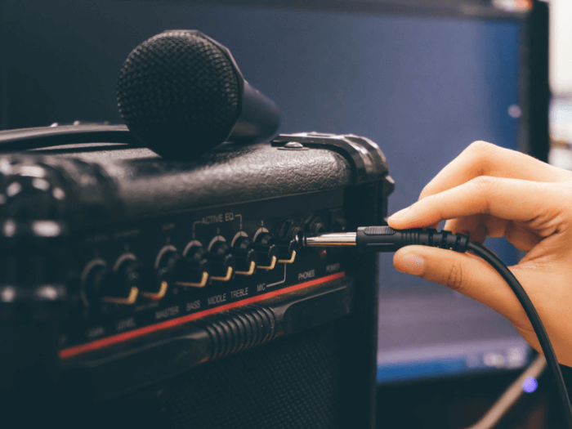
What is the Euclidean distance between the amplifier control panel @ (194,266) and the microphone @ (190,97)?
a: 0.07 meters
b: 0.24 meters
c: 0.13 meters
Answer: a
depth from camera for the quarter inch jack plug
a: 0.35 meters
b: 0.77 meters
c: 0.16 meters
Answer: a
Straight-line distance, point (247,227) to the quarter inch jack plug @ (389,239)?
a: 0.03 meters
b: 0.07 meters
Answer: b
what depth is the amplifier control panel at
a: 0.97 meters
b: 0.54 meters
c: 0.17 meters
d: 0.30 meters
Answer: d
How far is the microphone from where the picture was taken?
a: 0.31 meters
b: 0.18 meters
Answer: a
